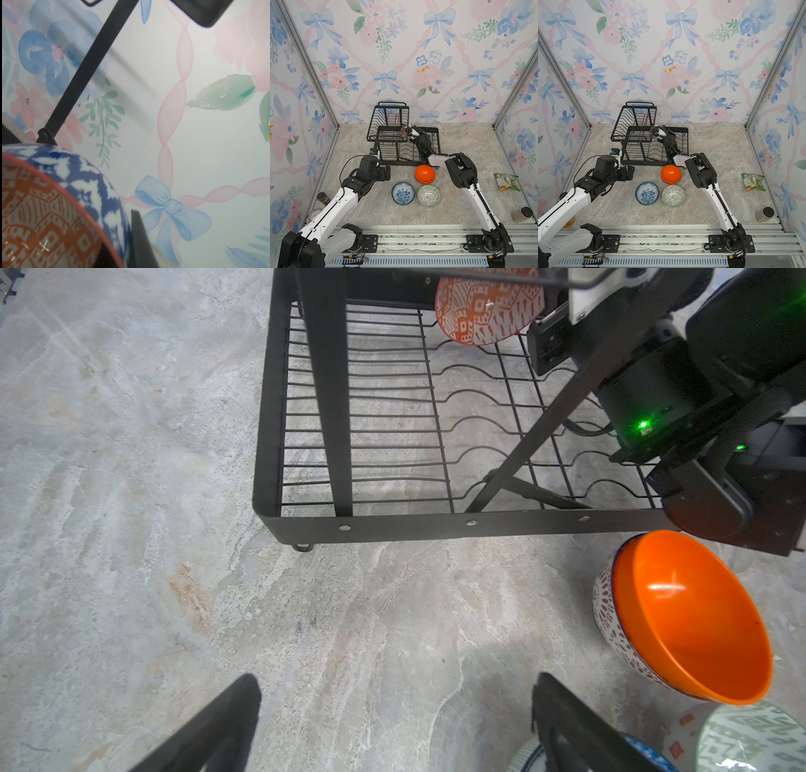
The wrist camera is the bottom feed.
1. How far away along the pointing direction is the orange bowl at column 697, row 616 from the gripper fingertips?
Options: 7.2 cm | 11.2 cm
11.2 cm
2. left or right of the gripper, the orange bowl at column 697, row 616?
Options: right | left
right
